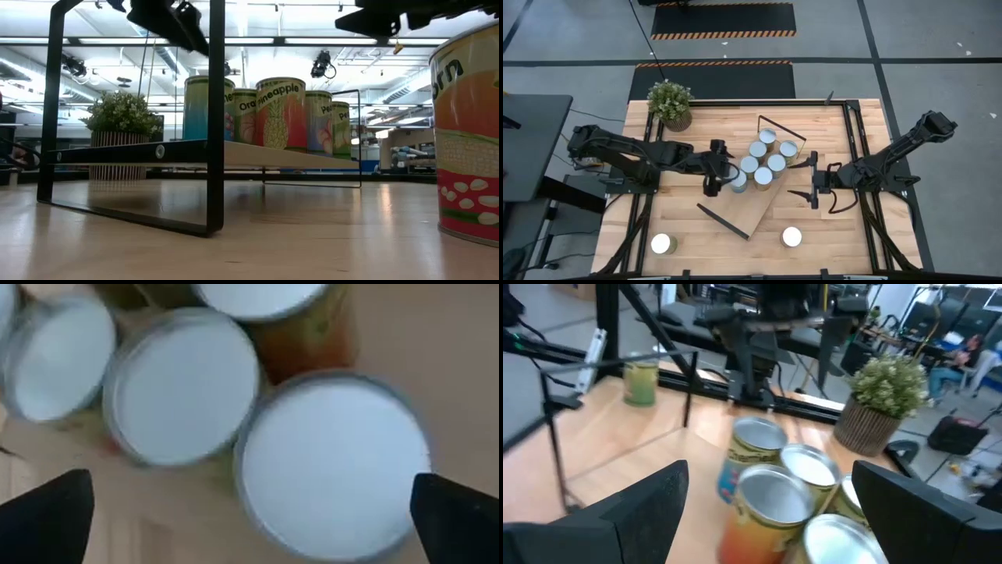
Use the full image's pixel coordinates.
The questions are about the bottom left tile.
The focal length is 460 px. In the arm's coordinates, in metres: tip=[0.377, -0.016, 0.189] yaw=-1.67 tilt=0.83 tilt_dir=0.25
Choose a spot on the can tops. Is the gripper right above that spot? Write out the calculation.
Can tops: at (332, 462)
Where the gripper would land: (307, 533)
Error right in the picture ≈ 0.012 m
Error up in the picture ≈ 0.023 m
Picture right, in the arm's axes = (cos(yaw), sin(yaw)) = (cos(-1.67), sin(-1.67)) = (-0.099, -0.995)
Picture up, in the arm's axes = (-sin(yaw), cos(yaw)) = (0.995, -0.099)
Move = error right × picture right + error up × picture up = 0.012 × (-0.099, -0.995) + 0.023 × (0.995, -0.099) = (0.022, -0.014) m
New position = tip + move = (0.377, -0.016) + (0.022, -0.014) = (0.399, -0.030) m
Distance to move = √(0.022² + (-0.014)²) = 0.026 m
Lined up (within 0.02 m)? 0.026 ≥ 0.02, so no
